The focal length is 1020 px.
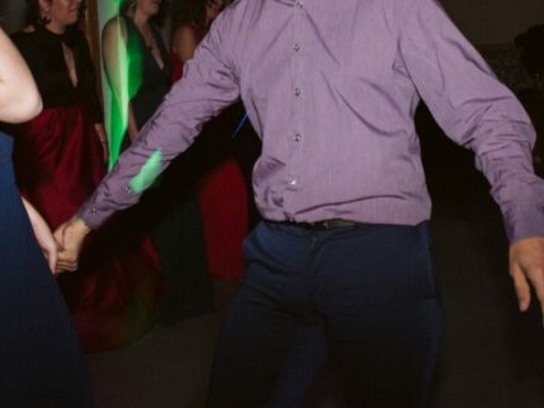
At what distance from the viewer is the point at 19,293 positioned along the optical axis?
1572mm

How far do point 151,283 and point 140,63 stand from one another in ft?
3.09

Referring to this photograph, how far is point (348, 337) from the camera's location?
1880mm

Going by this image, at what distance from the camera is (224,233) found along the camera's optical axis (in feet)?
15.9

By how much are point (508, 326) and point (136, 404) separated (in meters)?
1.56

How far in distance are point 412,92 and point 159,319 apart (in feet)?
8.47

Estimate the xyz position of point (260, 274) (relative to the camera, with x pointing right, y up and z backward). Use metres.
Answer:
(-0.02, -0.14, -1.98)

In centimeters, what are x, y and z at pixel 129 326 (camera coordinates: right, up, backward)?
(-57, -49, -408)

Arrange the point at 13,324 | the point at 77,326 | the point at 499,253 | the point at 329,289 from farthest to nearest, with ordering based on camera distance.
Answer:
the point at 499,253, the point at 77,326, the point at 329,289, the point at 13,324

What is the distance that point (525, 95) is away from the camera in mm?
8808

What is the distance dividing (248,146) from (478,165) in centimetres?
281

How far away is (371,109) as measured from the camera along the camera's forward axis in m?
1.93

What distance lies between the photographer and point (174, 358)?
387cm

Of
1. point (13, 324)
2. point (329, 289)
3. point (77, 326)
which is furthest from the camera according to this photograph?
point (77, 326)

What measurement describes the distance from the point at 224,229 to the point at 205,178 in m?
0.27

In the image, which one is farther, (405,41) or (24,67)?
(405,41)

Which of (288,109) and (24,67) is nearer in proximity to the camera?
(24,67)

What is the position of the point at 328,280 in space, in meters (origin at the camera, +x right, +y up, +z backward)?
(0.10, -0.14, -1.89)

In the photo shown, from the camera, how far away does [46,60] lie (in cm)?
395

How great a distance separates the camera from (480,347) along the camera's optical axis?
3.89 metres

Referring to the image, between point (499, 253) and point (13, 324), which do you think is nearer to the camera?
point (13, 324)

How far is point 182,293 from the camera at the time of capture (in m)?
4.31

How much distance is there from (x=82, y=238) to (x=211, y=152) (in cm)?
260
